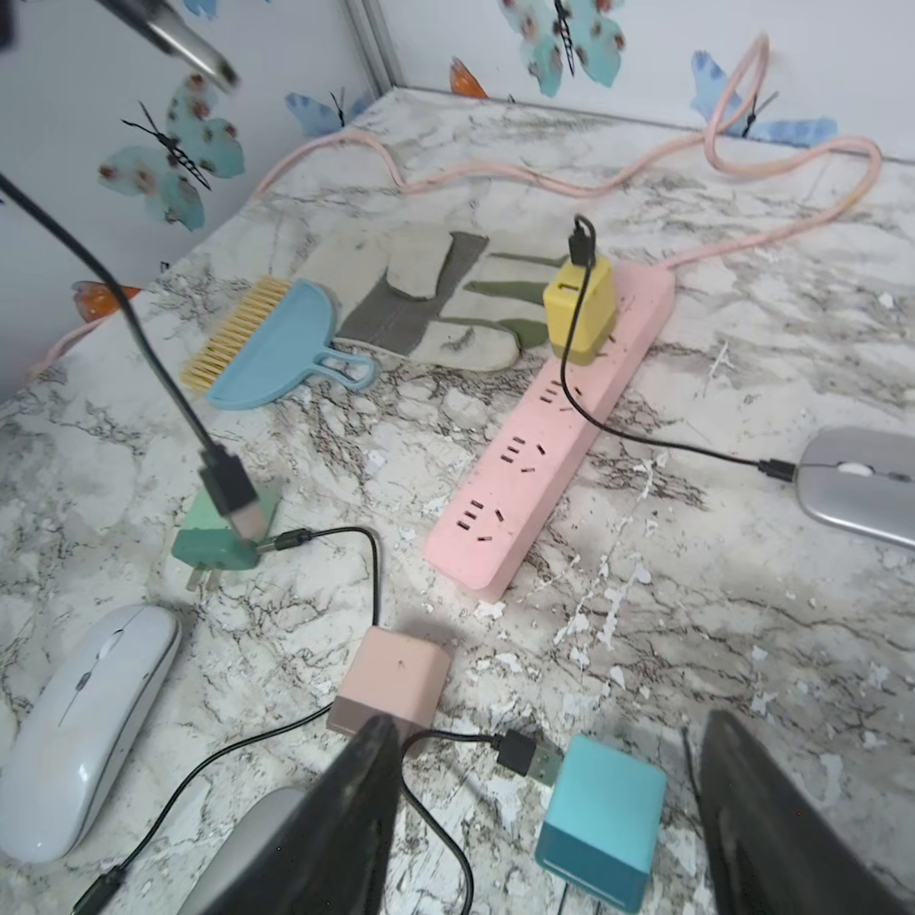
Question: Would you say the end effector should go up or down, in its camera view, to point directly at the teal charger?
Answer: down

Question: The unplugged USB plug — how much sideways and how much up or down to line up, in millimetres? Leave out the unit. Use signs: + is right and down.
Answer: (-4, +122)

Question: Sideways, where's the teal charger compared to the fingertips, in millimetres? Leave out the unit. Count right as positive.
Answer: +23

Question: Given the gripper's current pointing direction, how far ahead of the fingertips is the unplugged USB plug, in millimetres? Leave out the unit.
Answer: 83

Question: Going 100 mm along the direction the fingers point: short of the teal charger still?
Answer: no

